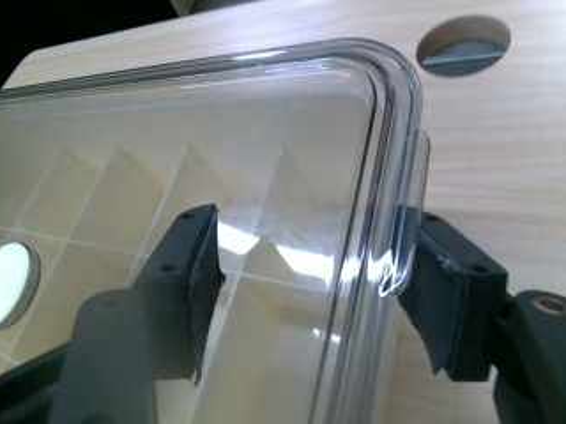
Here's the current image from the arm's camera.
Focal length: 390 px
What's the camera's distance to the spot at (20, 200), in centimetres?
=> 25.3 cm from the camera.
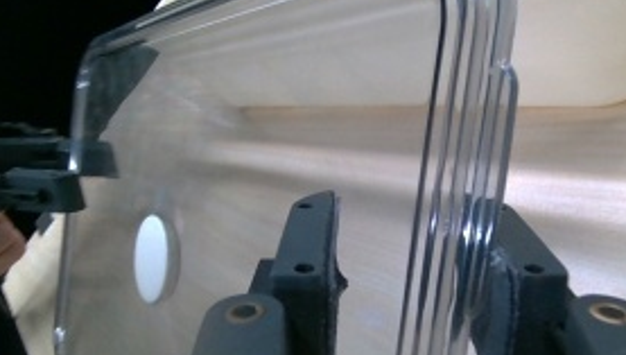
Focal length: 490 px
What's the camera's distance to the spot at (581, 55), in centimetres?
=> 13.9 cm from the camera.
